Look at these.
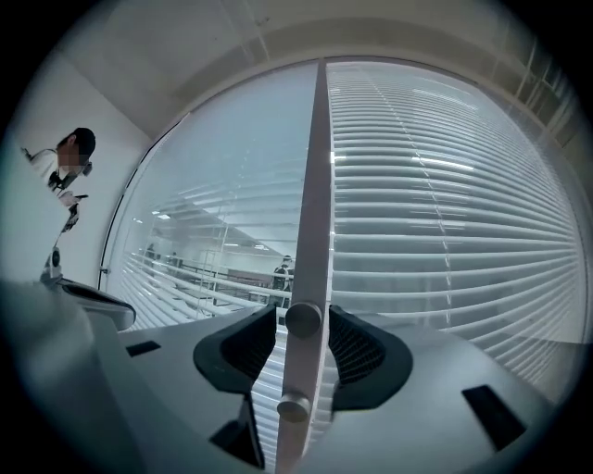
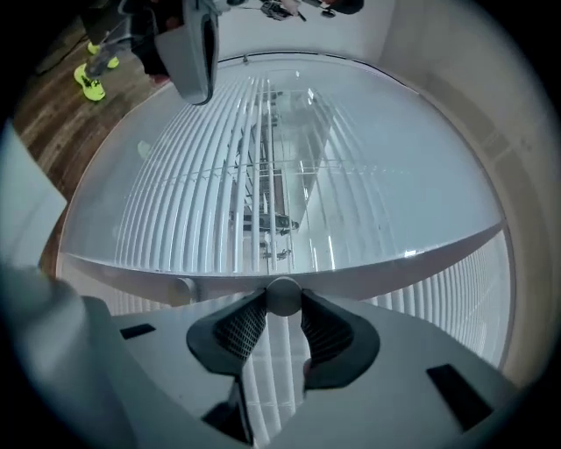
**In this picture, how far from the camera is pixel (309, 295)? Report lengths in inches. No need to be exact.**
It's about 4 inches away.

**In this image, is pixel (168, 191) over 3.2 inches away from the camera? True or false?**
True.

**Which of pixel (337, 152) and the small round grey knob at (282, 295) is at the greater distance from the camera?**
Probably pixel (337, 152).

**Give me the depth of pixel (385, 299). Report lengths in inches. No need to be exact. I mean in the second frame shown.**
Around 4 inches.

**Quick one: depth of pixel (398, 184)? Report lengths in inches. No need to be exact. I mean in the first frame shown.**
About 6 inches.

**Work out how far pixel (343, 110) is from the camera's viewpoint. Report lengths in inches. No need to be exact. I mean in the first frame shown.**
It's 9 inches away.

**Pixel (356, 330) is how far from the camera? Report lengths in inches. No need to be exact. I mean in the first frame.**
I'd estimate 3 inches.

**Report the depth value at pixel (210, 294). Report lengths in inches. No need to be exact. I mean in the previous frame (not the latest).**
It's 7 inches away.

